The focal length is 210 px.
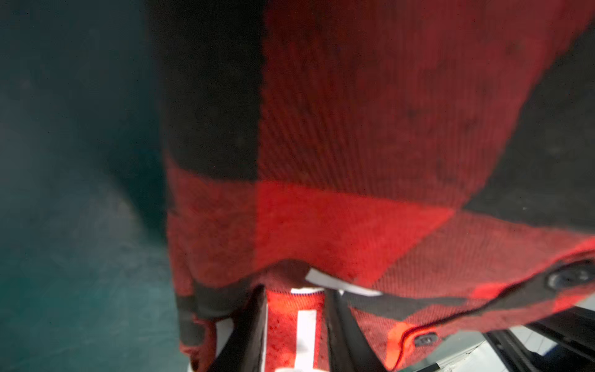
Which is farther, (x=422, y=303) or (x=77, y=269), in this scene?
(x=422, y=303)

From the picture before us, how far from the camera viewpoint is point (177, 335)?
0.103 meters

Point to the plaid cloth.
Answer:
(354, 129)

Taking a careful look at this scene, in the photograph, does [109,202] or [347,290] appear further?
[347,290]

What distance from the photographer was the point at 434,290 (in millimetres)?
103

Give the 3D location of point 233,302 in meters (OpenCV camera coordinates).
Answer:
(-0.026, 0.048, 0.087)

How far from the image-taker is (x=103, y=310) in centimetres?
8.1

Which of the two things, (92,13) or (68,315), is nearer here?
(92,13)

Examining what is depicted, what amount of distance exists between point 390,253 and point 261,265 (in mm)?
54

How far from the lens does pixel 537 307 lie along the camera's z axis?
13.2 cm

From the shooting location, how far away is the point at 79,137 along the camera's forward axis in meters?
0.052

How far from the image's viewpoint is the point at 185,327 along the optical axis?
0.096m

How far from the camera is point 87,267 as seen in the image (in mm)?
70

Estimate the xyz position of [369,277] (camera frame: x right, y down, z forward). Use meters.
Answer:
(0.033, 0.040, 0.093)

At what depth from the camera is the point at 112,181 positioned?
0.196 ft

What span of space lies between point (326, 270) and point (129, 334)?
9.1cm

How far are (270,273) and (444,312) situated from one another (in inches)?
4.45

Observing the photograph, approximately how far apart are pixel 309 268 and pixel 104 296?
0.258 feet
